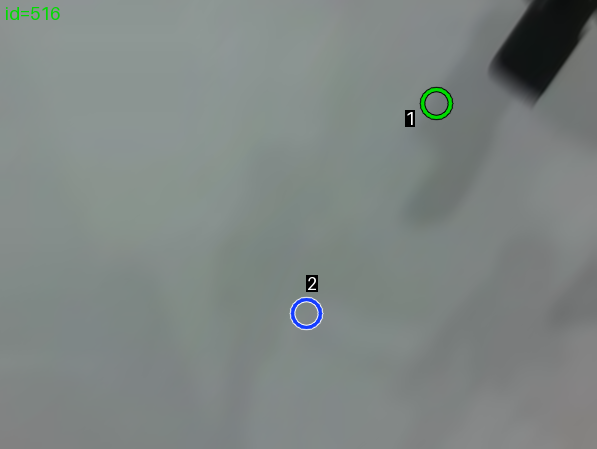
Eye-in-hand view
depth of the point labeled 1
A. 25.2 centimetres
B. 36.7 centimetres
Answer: B
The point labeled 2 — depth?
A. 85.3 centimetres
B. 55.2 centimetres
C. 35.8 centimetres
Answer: C
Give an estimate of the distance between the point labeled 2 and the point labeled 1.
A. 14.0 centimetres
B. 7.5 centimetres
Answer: B
